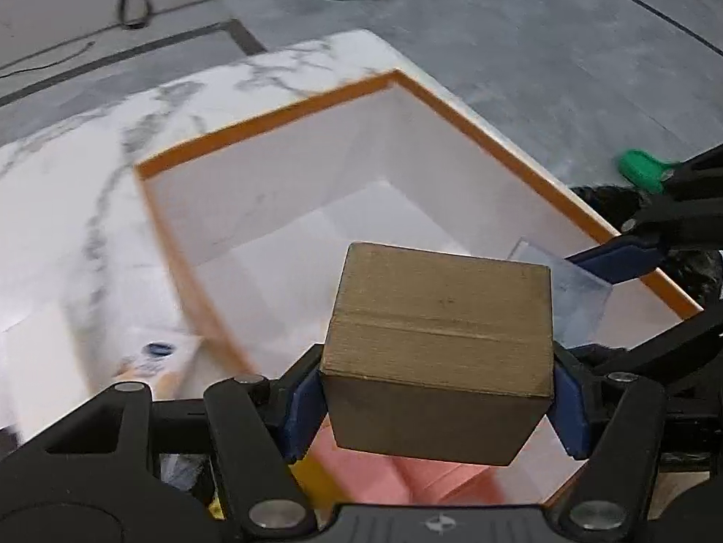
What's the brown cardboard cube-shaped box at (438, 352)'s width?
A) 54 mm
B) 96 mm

A)

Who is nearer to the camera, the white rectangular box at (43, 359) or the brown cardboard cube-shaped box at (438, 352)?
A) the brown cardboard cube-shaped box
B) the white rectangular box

A)

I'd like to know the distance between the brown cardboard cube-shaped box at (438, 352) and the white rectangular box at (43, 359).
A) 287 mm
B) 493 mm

A)

